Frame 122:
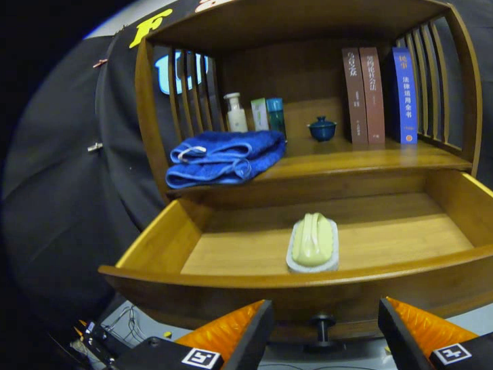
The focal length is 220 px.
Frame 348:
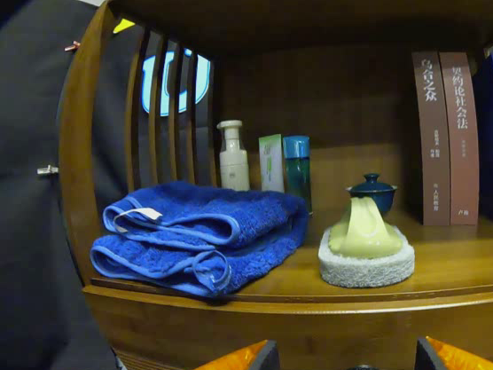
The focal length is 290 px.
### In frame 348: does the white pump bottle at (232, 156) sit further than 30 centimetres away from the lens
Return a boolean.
true

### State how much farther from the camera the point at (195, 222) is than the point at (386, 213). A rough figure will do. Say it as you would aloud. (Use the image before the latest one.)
ten centimetres

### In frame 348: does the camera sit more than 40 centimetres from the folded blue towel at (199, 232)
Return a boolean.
false

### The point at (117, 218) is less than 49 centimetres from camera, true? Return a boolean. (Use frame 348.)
true

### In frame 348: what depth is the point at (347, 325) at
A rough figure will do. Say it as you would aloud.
fifteen centimetres

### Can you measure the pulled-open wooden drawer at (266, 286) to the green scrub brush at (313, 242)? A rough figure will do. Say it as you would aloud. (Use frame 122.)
eighteen centimetres

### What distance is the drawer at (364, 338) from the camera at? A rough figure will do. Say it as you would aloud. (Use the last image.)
fourteen centimetres

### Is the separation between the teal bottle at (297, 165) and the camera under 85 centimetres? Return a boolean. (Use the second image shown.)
true

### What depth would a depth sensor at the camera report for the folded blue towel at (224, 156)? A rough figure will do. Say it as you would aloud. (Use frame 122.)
thirty-five centimetres

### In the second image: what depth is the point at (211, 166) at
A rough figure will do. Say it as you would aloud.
fifty-three centimetres

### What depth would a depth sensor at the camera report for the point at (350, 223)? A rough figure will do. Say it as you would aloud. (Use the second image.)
twenty centimetres

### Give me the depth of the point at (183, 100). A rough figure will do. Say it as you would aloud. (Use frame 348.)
forty-six centimetres

